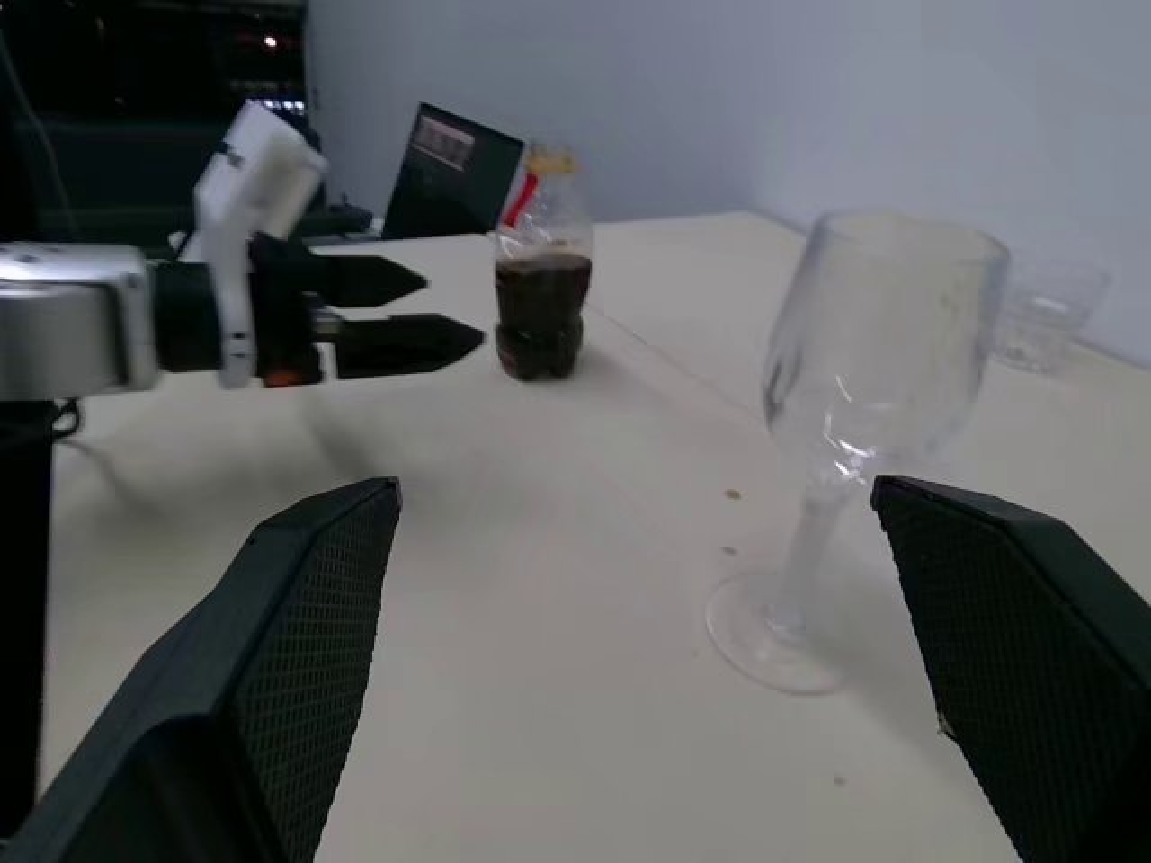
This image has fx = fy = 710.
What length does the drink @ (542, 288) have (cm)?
About 8.2 centimeters.

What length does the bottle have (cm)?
About 14.7 centimeters.

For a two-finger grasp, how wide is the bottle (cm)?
About 6.1 centimeters.

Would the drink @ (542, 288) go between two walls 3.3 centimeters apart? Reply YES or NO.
NO.

